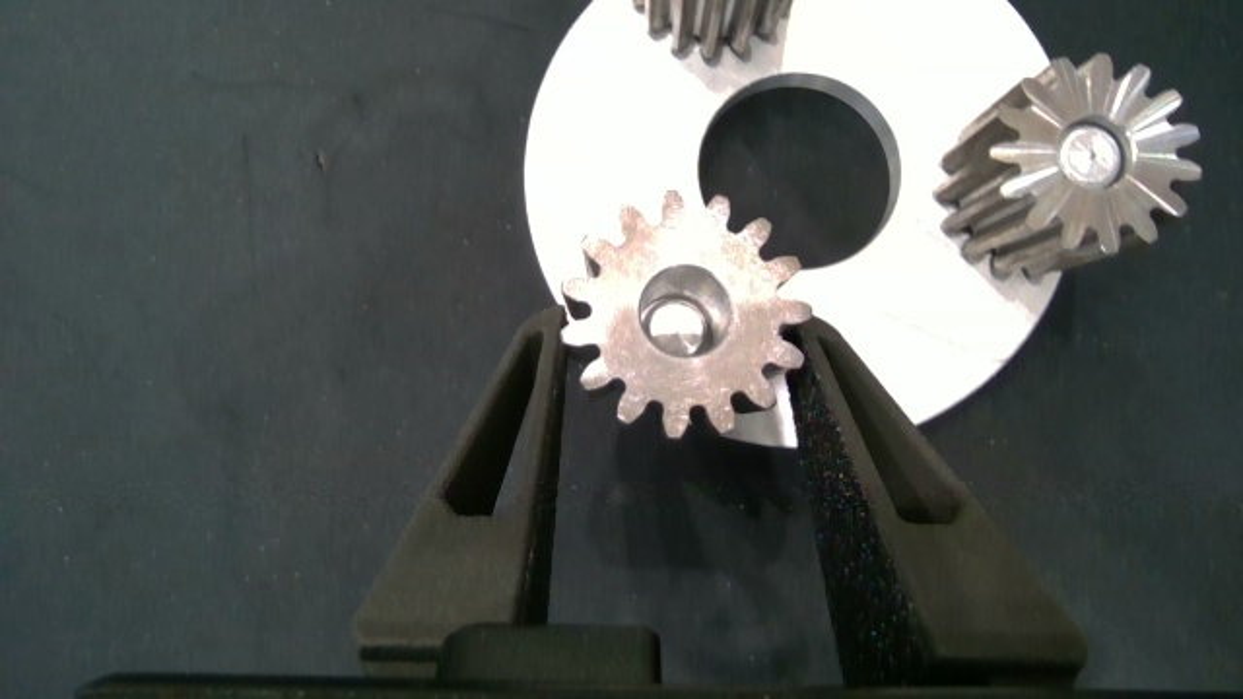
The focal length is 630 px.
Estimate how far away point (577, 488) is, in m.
0.17
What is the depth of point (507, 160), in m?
0.17
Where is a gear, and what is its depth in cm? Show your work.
Location: (688, 319)
Edges: (654, 226), (725, 430)
Span in pixels = sqrt((725 - 654)^2 + (430 - 226)^2) = 216 px
Physical span ≈ 3.6 cm
Depth = focal length * physical span / span in pixels = 630 * 3.6 / 216 = 10.5 cm
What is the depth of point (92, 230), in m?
0.17
